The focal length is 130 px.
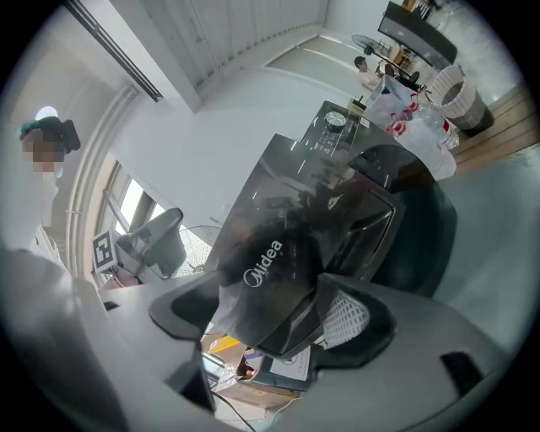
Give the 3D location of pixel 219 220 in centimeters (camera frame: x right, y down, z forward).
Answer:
(-44.7, 8.8, 110.1)

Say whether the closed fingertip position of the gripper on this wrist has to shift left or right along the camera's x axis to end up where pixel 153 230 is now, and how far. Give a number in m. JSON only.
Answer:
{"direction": "left", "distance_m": 0.187}

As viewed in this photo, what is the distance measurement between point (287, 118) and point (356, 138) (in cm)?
116.6

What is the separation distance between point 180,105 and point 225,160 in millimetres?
1129

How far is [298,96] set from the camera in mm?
1225

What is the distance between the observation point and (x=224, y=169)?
1.157m

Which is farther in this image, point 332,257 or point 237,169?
point 237,169

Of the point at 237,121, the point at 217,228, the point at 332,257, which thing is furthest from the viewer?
the point at 237,121

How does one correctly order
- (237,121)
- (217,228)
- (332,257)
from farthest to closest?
(237,121), (217,228), (332,257)

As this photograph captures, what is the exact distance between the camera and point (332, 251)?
4.21 inches

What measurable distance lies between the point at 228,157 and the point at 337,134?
1.085 m

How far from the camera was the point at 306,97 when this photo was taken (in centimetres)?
121.9

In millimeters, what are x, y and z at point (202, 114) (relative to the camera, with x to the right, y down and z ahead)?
(-834, -1210, 1265)

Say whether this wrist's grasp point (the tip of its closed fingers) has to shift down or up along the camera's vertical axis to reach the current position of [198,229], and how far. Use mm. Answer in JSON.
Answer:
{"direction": "down", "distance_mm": 118}

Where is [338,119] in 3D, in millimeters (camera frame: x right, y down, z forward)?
(210, -278, 310)

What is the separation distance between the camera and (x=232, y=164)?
1.158 m

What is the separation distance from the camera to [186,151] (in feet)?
3.987

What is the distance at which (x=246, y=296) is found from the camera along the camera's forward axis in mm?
115

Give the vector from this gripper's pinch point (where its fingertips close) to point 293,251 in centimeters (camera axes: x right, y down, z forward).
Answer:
(2.8, -1.6, 0.5)

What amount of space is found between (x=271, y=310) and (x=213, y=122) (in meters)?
1.711

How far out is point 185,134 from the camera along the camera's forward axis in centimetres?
124.6

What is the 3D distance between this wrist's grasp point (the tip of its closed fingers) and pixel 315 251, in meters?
0.051

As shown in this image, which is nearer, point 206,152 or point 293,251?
point 293,251

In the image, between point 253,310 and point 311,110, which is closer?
point 253,310

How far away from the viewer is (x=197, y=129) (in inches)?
48.84

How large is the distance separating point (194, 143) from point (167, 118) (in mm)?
889

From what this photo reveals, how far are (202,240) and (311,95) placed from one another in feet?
6.749
